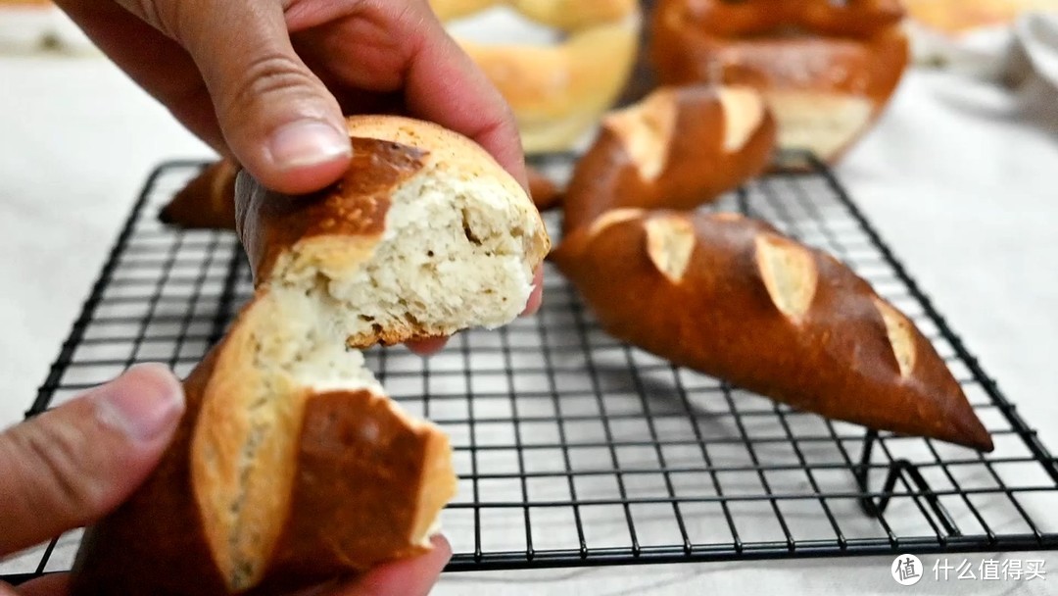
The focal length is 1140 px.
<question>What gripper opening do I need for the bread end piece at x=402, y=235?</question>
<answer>My estimate is 2.3 inches.</answer>
